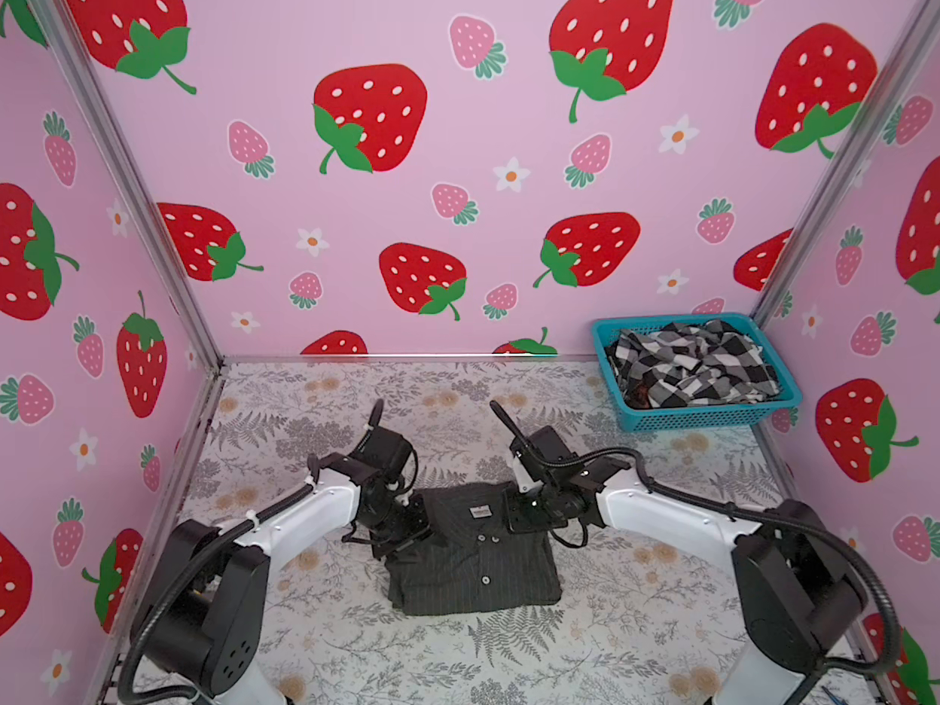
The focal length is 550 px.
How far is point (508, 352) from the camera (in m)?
1.27
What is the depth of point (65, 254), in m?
0.80
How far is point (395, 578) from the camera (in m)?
0.89
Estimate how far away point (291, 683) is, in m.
0.81
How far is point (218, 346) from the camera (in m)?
1.25
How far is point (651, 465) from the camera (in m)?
1.06
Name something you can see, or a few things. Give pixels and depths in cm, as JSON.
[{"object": "black white checkered shirt", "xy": [659, 367], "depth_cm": 107.9}]
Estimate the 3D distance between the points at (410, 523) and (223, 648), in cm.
36.4
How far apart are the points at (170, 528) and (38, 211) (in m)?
0.55
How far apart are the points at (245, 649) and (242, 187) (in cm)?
77.8
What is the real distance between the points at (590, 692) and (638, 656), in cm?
9.6
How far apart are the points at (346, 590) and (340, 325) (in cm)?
57.1
